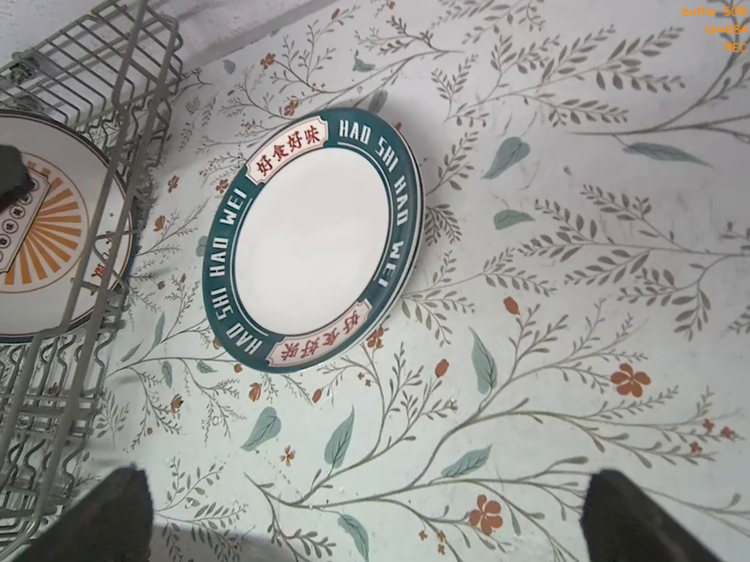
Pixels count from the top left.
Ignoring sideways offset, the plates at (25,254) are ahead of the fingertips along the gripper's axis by 28.6 centimetres.
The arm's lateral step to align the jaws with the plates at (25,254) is 28.3 centimetres left.
